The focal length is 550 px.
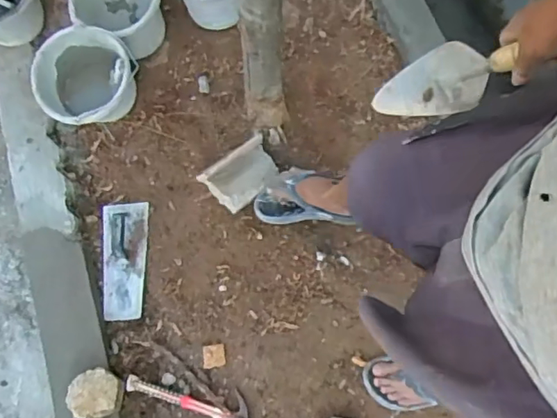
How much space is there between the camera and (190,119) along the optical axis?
148.1cm

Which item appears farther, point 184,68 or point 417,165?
point 184,68

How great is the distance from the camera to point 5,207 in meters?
1.727

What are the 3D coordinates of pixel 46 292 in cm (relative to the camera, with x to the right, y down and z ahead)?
(-50.5, 18.3, 119.6)

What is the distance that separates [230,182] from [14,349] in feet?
2.684

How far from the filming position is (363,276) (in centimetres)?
135.1

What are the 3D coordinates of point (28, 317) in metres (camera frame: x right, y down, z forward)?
(-0.731, 0.317, 1.600)

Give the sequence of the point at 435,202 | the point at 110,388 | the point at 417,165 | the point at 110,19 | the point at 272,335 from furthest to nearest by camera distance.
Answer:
the point at 110,19
the point at 272,335
the point at 110,388
the point at 417,165
the point at 435,202

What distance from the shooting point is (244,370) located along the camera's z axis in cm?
128.1

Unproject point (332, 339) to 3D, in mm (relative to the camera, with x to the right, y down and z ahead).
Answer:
(128, 312, 1305)

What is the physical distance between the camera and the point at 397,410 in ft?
4.031

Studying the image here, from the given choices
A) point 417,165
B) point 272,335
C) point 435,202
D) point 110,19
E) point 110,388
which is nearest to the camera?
point 435,202

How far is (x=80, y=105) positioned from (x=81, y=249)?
1.258 feet

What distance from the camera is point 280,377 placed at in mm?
1274

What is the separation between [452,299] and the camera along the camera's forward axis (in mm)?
547

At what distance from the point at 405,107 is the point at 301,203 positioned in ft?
1.728

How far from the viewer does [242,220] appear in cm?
138.6

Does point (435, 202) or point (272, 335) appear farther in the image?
point (272, 335)

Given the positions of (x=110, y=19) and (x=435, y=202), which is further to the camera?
(x=110, y=19)

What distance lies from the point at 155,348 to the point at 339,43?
98.0cm

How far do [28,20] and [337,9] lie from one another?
87.9 cm

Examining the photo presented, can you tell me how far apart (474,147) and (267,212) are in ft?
2.668

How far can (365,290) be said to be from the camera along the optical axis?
133.4cm
